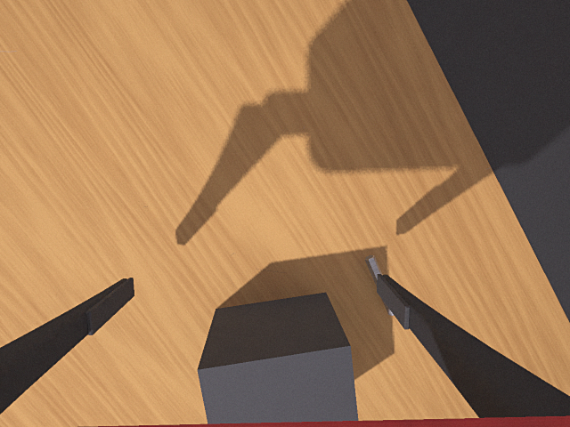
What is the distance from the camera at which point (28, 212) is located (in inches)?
6.23

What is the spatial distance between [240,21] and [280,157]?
61mm

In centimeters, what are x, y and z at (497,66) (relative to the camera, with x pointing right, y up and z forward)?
(10.0, 7.0, 16.1)

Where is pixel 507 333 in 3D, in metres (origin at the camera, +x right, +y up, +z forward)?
(0.121, -0.065, 0.185)

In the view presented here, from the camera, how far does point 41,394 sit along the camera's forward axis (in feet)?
0.571

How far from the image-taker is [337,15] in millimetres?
152

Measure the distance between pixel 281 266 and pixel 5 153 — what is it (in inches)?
5.35

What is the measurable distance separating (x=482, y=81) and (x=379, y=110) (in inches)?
2.01

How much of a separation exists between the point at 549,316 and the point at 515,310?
2.0cm

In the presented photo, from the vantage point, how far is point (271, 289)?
0.566ft

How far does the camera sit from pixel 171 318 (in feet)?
0.563

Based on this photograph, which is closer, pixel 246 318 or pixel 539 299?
pixel 246 318

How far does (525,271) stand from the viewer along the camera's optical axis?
180 millimetres

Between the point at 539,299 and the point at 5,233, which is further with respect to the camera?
the point at 539,299

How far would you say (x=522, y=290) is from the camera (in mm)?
182

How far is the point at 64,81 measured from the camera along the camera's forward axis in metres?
0.150
